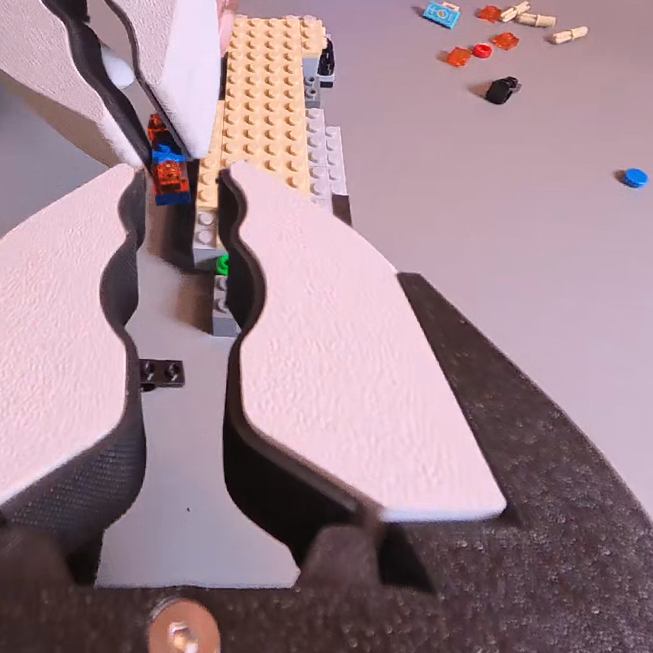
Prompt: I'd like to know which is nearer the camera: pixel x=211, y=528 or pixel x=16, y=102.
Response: pixel x=211, y=528

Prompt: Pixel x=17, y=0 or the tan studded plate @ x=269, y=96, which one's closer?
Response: pixel x=17, y=0

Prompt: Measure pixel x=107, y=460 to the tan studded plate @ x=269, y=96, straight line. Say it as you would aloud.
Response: twenty centimetres

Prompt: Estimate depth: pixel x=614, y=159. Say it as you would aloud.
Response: twenty-seven centimetres

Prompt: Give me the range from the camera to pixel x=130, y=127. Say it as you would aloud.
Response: fourteen centimetres

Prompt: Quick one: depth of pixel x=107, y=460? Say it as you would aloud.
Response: seven centimetres

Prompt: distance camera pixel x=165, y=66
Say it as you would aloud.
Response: thirteen centimetres

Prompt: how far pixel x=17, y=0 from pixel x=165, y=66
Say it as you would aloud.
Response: four centimetres

